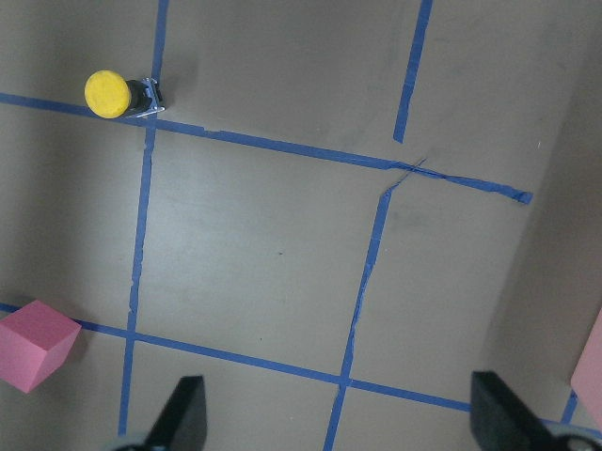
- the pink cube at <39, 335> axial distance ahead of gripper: 0.280 metres.
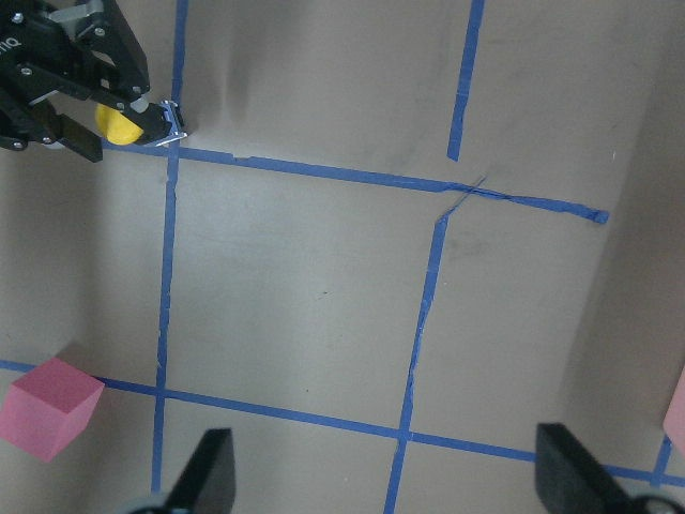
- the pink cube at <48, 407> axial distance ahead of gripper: 0.270 metres.
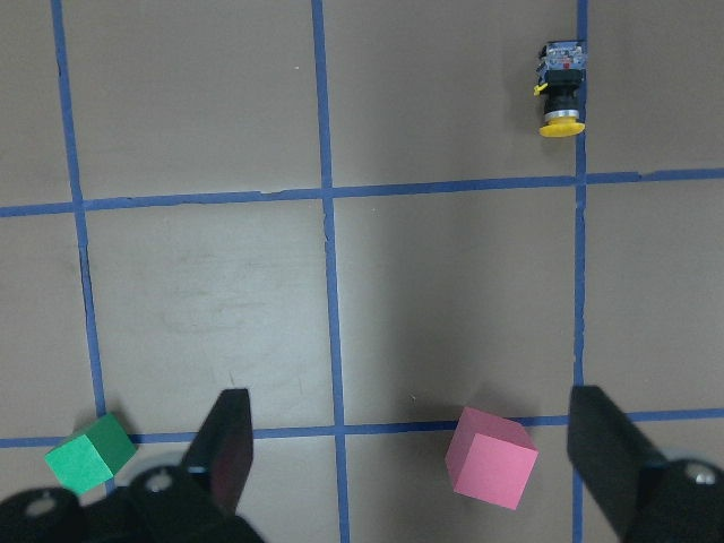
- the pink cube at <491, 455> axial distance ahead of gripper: 0.278 metres.
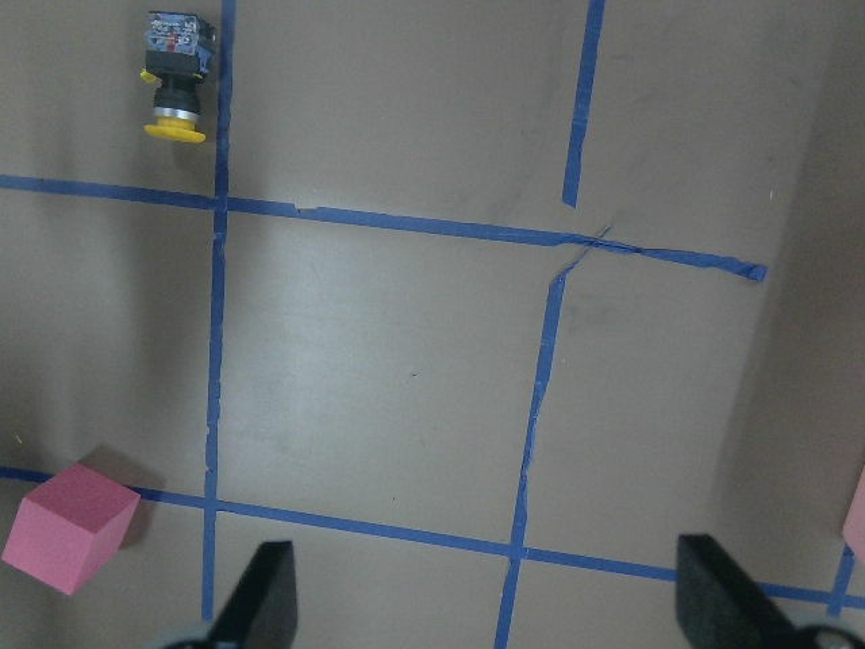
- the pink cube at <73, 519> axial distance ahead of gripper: 0.276 metres.
